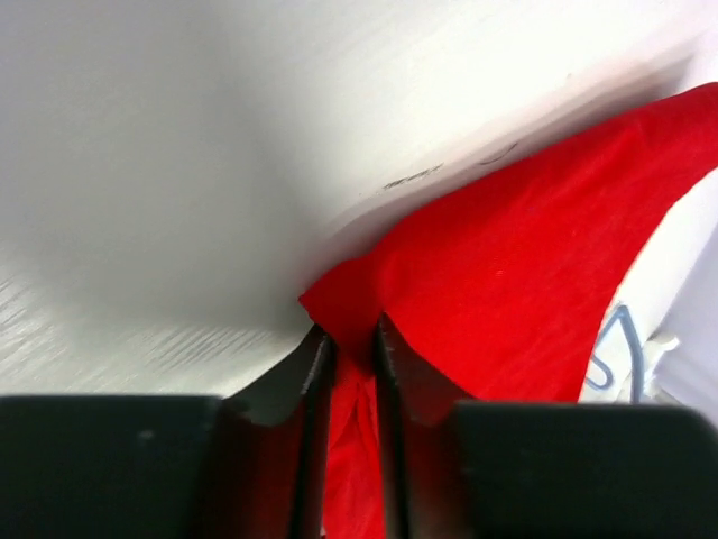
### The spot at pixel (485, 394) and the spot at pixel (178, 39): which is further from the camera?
The spot at pixel (485, 394), it's more distant.

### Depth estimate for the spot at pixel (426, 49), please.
Roughly 11 centimetres from the viewpoint.

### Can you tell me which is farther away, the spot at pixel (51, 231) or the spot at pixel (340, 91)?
The farther one is the spot at pixel (340, 91).

